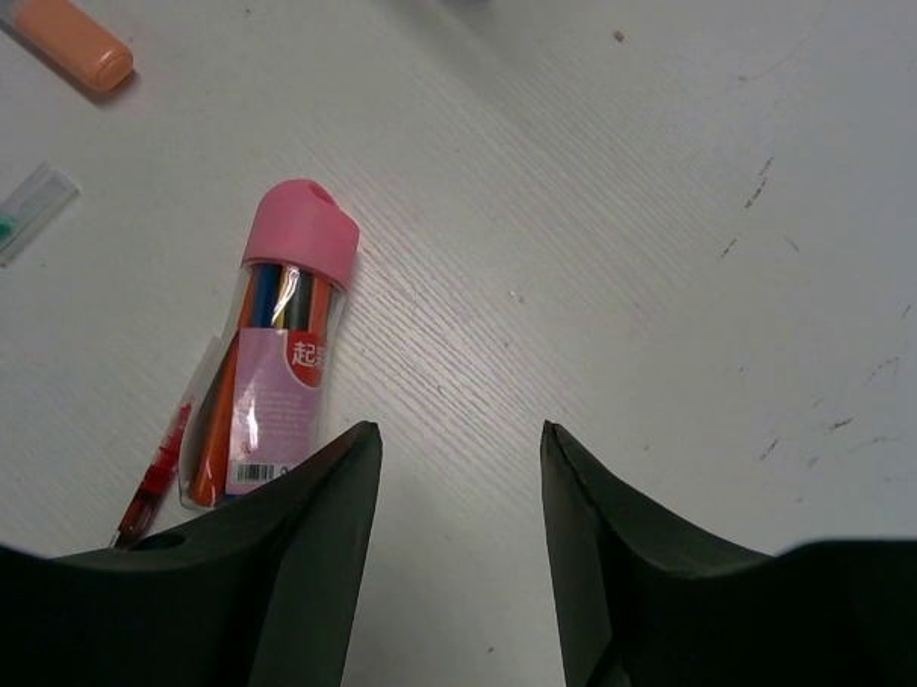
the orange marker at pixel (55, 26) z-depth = 242mm
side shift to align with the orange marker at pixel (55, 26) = Left by 172mm
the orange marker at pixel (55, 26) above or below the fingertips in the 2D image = Above
